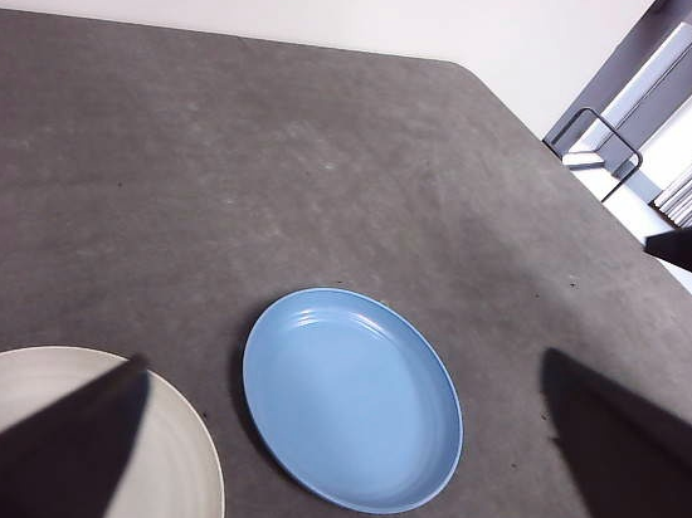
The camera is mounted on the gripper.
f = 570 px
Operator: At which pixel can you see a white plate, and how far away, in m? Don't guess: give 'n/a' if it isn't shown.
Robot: [175, 460], 0.39 m
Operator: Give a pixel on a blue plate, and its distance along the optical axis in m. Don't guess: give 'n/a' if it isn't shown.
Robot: [352, 399], 0.48 m
